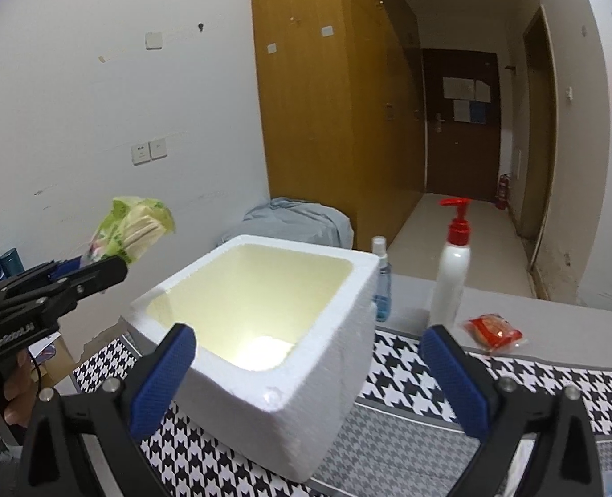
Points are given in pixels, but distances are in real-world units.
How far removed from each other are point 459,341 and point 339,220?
114.7 centimetres

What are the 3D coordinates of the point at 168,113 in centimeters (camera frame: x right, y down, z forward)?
(-62.6, -61.3, 101.4)

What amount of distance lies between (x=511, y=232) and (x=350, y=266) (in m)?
2.90

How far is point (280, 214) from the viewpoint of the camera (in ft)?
5.08

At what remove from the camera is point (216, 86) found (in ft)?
3.91

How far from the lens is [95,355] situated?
34.4 cm

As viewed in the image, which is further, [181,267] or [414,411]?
[181,267]

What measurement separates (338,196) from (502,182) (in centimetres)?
270.3

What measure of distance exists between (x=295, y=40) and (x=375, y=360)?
1.55 meters

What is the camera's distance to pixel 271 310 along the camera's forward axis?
328mm

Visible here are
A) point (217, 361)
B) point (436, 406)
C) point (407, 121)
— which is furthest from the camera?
point (407, 121)

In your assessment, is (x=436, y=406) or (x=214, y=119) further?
(x=214, y=119)

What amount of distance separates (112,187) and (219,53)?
893 mm

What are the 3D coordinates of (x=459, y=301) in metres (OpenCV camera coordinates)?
(0.189, 0.066, 0.296)

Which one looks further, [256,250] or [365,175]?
[365,175]

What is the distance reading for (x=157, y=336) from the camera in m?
0.17

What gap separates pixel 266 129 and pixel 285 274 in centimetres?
147.5

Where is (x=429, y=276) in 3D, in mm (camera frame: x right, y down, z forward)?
(870, 198, 1782)

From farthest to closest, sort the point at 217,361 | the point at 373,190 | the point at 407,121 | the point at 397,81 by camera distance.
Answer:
1. the point at 407,121
2. the point at 397,81
3. the point at 373,190
4. the point at 217,361

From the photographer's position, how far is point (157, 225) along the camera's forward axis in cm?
16.2

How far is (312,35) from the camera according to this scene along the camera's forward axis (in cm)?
111.9

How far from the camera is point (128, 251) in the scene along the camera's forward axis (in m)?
0.16

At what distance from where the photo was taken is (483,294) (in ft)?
1.33
